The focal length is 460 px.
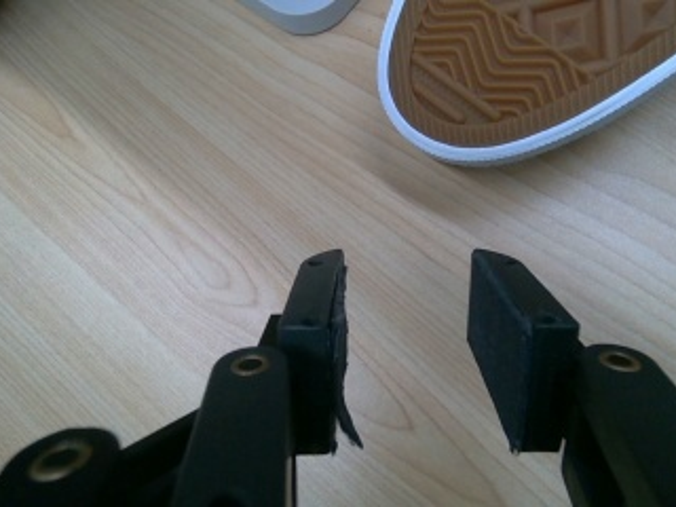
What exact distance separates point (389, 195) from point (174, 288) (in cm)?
9.6

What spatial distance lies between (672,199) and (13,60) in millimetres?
299

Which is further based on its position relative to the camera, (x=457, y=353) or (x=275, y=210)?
(x=275, y=210)

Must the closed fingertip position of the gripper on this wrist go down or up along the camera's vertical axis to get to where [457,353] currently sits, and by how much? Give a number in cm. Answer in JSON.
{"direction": "down", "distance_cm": 3.1}

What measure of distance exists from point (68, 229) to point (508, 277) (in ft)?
0.63

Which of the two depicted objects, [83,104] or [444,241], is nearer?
[444,241]

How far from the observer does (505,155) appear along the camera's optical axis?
0.481 feet

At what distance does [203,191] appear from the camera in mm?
200

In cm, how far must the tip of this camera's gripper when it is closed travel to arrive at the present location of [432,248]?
7.0

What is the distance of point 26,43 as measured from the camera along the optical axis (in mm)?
232

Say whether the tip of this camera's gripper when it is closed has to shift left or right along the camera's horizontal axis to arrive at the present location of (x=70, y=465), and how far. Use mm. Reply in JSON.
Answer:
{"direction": "left", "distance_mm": 48}

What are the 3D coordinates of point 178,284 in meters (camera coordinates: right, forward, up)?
(-0.065, 0.194, -0.013)

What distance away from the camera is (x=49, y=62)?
0.23 meters

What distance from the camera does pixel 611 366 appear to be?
0.218ft

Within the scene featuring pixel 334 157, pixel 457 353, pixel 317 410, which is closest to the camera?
pixel 317 410

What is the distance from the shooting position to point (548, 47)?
13.8 cm

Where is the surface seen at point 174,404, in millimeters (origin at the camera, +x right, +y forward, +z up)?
(-64, 184, -59)

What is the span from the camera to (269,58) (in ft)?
0.68

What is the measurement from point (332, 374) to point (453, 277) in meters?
0.11

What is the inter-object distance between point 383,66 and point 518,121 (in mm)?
50

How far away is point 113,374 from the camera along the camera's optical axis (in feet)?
0.63

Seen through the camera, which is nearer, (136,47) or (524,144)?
(524,144)

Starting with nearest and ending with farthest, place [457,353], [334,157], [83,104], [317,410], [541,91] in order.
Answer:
[317,410] → [541,91] → [457,353] → [334,157] → [83,104]

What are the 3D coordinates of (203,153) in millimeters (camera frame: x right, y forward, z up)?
(-58, 203, 44)

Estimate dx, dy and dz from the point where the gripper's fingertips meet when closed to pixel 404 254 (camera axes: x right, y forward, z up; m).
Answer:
(0.009, 0.068, 0.006)

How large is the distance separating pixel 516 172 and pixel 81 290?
0.19 metres

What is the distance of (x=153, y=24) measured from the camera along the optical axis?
0.22 metres
